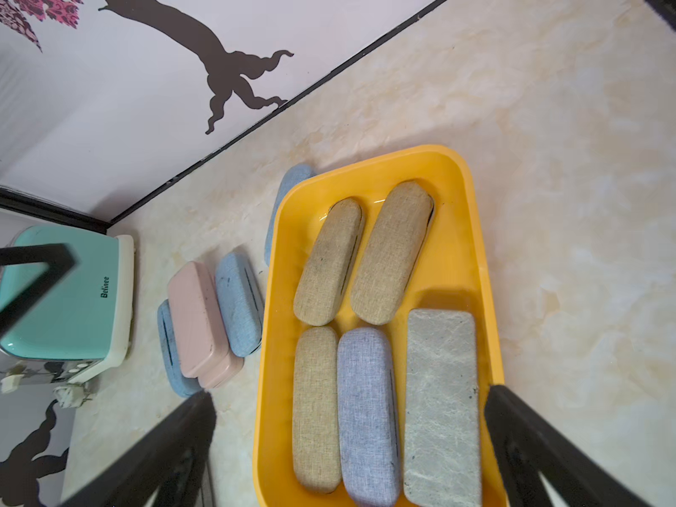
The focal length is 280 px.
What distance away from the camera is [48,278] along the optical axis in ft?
0.66

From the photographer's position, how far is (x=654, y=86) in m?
0.28

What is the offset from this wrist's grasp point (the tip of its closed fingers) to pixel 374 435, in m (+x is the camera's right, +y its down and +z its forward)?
(0.031, 0.118, 0.186)

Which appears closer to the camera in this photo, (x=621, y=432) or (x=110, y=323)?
(x=621, y=432)

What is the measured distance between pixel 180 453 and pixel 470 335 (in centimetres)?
25.5

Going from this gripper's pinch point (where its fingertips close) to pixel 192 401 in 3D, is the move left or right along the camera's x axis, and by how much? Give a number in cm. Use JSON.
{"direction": "left", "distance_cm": 4.8}

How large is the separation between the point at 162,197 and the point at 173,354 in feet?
1.44

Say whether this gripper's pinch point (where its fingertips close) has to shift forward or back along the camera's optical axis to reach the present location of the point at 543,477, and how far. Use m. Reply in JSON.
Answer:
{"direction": "back", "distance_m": 0.030}

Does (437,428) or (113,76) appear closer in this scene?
(437,428)

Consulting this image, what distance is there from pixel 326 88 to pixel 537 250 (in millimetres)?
441

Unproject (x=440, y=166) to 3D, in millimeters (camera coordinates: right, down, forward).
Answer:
(119, -94, 320)

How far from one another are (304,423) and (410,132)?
385 millimetres

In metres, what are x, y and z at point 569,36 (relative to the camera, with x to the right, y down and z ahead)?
(0.288, -0.252, 0.331)

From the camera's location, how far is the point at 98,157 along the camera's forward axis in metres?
0.65

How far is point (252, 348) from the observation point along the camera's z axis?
0.42 meters

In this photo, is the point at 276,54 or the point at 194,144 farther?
the point at 194,144

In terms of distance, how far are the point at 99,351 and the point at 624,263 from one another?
0.79 m

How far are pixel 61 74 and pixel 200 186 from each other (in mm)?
265

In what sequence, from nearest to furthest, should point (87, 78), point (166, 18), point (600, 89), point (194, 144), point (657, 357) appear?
point (657, 357) → point (600, 89) → point (166, 18) → point (87, 78) → point (194, 144)

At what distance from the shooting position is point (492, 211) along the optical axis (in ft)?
1.06

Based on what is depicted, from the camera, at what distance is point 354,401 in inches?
11.81

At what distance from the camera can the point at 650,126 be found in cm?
26.9

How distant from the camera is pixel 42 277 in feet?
0.65

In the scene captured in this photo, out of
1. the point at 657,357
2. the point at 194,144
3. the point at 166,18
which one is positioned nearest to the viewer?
the point at 657,357

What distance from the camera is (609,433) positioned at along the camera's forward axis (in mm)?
232

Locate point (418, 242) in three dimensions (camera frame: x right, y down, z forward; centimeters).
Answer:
(9.5, -1.2, 32.8)

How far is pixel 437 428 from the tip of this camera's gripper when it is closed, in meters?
0.21
